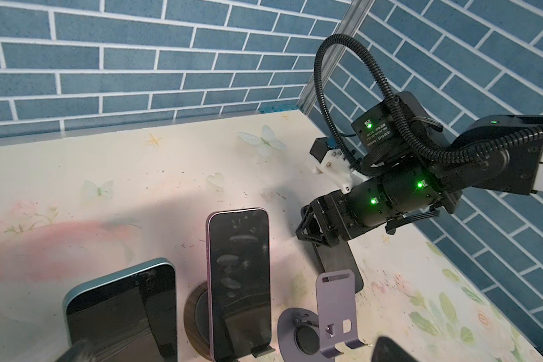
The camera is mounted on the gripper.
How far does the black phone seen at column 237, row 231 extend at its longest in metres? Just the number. 0.144
